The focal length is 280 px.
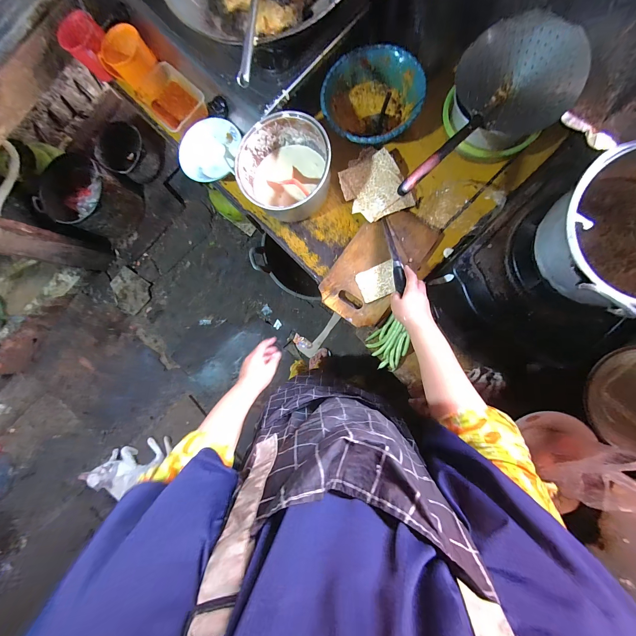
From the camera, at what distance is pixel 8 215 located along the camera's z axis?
1231mm

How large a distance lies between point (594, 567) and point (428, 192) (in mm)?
638

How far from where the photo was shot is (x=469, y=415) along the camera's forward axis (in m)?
0.370

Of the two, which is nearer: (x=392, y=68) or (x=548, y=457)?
(x=548, y=457)

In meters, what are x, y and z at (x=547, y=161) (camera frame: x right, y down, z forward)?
(0.506, -0.344, 0.617)

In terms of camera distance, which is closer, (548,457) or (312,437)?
(312,437)

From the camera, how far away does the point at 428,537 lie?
206 mm

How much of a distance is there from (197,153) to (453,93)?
0.594m

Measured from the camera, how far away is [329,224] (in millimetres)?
665

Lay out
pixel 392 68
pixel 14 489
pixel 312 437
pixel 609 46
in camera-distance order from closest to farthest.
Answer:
pixel 312 437
pixel 609 46
pixel 392 68
pixel 14 489

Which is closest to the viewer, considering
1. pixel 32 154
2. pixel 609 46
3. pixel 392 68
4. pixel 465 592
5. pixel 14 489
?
pixel 465 592

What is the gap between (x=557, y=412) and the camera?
53.2cm

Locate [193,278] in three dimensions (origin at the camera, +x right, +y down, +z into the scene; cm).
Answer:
(-64.2, -20.7, 144.6)

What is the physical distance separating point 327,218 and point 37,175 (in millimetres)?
1497

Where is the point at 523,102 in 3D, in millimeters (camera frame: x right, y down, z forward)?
(406, -425, 553)

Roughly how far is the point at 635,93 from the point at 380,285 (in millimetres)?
568

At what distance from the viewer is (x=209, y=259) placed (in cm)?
143.8

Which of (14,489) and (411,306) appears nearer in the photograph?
(411,306)

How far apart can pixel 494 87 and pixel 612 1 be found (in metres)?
0.167

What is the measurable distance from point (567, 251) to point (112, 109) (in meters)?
2.171

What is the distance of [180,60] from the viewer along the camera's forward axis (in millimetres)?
689

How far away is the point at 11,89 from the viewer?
0.787 metres

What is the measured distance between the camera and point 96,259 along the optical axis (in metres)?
1.489
